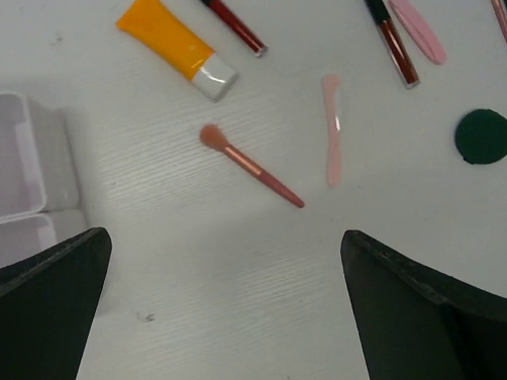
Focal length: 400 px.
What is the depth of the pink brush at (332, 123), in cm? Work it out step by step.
True size ≈ 10.5 cm
Edges: (330, 75), (335, 187)
Size in pixels = sqrt((335 - 330)^2 + (187 - 75)^2) = 112 px
Depth = focal length * true size / size in pixels = 400 * 10.5 / 112 = 37.5 cm
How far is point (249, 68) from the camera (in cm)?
36.8
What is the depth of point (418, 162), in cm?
37.3
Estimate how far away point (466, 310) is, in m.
0.07
